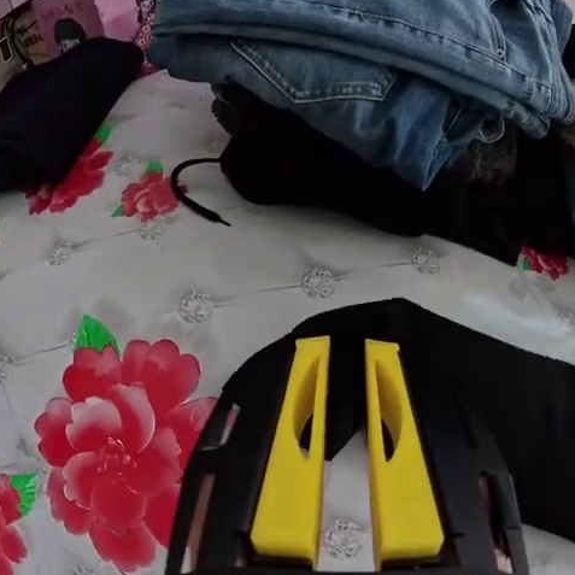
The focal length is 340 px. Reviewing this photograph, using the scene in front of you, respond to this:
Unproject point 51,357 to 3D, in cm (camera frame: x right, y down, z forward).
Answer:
(-21.1, 5.2, 26.0)

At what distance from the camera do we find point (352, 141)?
225 millimetres

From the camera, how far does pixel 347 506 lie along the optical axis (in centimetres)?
20.1

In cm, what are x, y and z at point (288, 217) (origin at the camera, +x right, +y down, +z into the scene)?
(0.0, -6.5, 31.7)

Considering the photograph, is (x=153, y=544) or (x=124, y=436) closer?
(x=153, y=544)

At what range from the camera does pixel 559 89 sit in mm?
194

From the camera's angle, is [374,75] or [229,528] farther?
[374,75]

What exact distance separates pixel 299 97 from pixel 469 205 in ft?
0.578

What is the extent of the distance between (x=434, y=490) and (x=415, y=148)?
8.50 inches

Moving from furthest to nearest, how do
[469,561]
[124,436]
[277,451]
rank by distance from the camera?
[124,436] → [277,451] → [469,561]

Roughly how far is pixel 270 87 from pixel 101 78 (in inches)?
12.15

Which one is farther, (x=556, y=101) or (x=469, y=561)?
(x=556, y=101)

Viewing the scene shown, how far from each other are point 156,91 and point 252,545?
538mm

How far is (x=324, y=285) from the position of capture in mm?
283

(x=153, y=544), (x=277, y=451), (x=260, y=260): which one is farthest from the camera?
(x=260, y=260)

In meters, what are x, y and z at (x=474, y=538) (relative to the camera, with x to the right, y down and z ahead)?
(0.035, 0.049, 0.047)

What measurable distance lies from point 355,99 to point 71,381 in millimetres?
299

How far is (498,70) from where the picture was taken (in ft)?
0.607

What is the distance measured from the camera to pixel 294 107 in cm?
22.0

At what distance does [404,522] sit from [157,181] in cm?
37.0

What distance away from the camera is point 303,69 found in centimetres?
20.2

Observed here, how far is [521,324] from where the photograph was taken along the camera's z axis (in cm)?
26.3

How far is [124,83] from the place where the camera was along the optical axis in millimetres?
432
